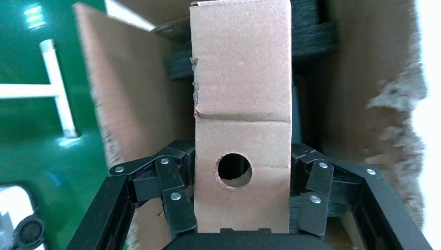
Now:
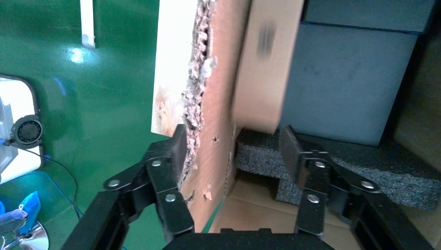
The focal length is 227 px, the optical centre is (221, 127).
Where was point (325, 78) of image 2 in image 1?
hidden
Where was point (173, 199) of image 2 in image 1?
on the gripper
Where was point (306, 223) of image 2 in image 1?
on the gripper
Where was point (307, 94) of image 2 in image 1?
hidden
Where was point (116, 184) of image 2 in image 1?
on the gripper
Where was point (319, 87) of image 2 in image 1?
hidden
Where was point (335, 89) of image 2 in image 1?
hidden
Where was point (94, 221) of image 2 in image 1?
on the gripper
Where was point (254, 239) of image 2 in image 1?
on the gripper
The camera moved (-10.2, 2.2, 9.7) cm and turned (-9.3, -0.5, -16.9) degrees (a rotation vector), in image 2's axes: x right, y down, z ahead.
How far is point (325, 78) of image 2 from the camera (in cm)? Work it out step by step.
Match in image 1: hidden, so can't triangulate
Depth by eye ≈ 36.2 cm
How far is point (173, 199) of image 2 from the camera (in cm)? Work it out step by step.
Match in image 1: it moves with the camera, so can't triangulate
Depth by eye ≈ 9.3 cm
